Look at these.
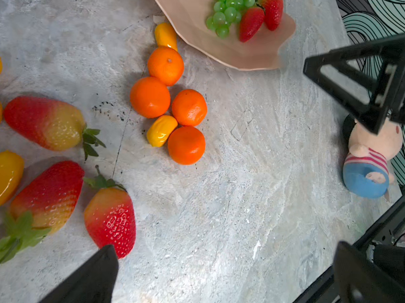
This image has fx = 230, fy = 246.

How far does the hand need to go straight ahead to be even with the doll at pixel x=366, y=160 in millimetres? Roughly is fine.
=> 277
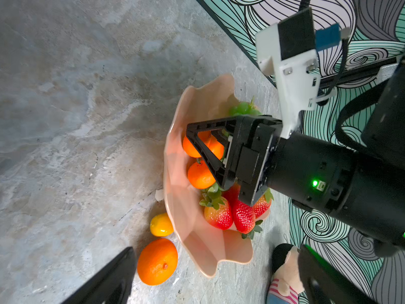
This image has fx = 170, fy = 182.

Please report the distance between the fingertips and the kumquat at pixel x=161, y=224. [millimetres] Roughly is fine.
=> 126
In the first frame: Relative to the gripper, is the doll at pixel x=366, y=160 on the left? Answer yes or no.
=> no
